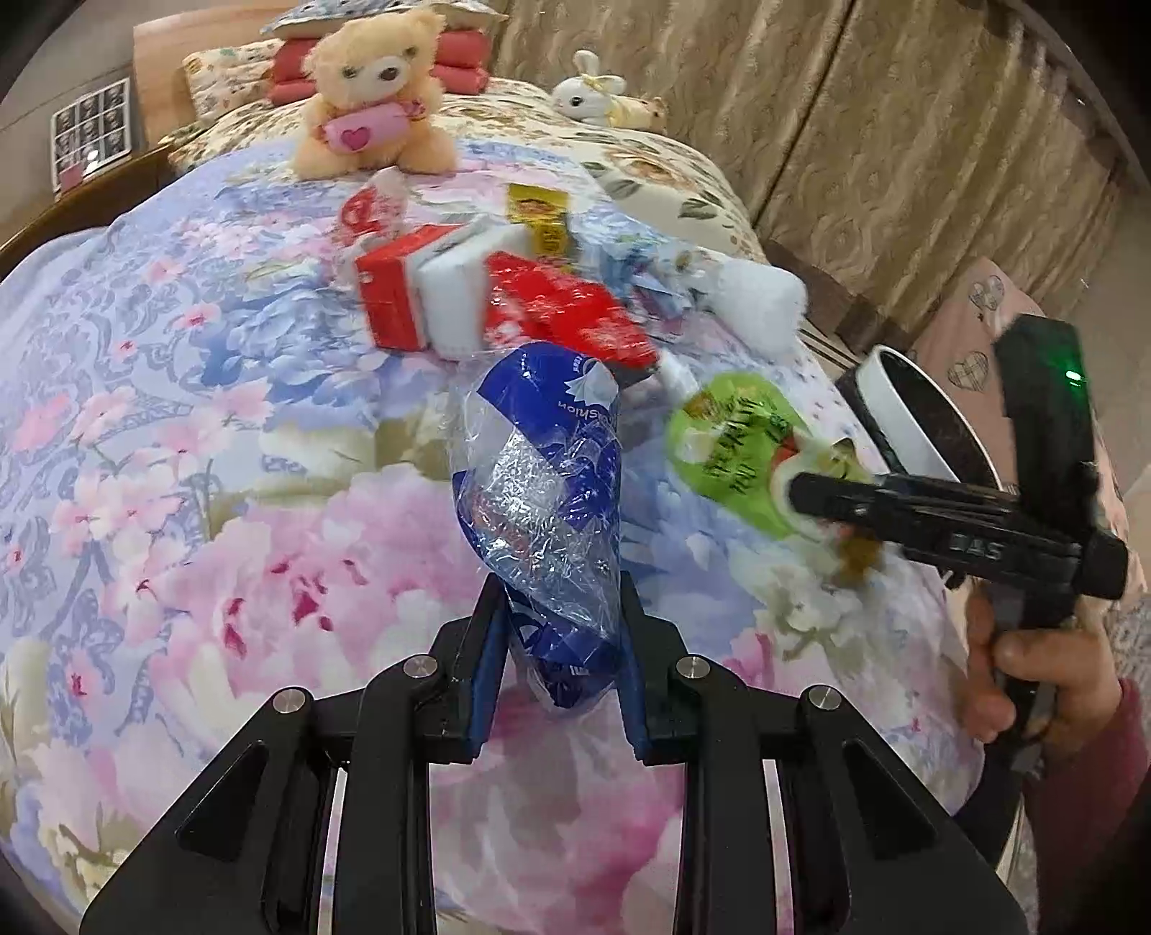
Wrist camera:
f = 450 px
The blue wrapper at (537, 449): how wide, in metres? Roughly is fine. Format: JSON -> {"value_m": 0.04}
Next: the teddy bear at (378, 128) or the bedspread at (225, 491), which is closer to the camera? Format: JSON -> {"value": "bedspread"}
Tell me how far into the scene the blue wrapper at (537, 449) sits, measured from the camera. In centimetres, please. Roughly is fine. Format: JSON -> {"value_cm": 11}
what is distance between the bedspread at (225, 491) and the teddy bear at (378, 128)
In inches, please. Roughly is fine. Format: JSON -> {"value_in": 15}
